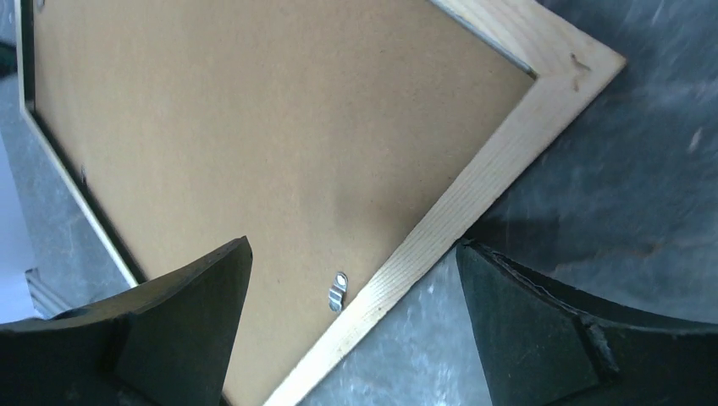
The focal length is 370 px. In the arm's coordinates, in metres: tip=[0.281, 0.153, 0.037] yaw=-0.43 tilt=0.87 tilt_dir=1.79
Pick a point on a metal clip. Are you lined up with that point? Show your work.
Metal clip: pixel (337, 291)
Spot straight below the gripper: (386, 229)
Error right in the image ≈ -0.031 m
Error up in the image ≈ -0.041 m
Image right, in the arm's axes = (cos(yaw), sin(yaw)) = (cos(-0.43), sin(-0.43)) = (0.909, -0.417)
Image up, in the arm's axes = (-sin(yaw), cos(yaw)) = (0.417, 0.909)
Move = error right × image right + error up × image up = -0.031 × (0.909, -0.417) + (-0.041) × (0.417, 0.909) = (-0.045, -0.024) m
Goal = tip + move = (0.281, 0.153) + (-0.045, -0.024) = (0.236, 0.129) m
Distance to move = √((-0.045)² + (-0.024)²) = 0.051 m
Lined up (within 0.02 m)? 0.051 ≥ 0.02, so no
